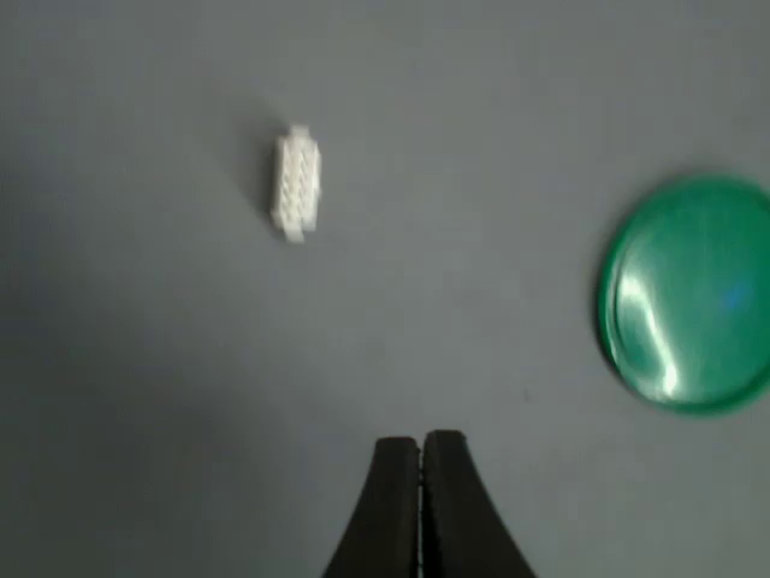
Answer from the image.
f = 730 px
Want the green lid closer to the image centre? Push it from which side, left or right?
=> right
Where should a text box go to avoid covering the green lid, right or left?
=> left
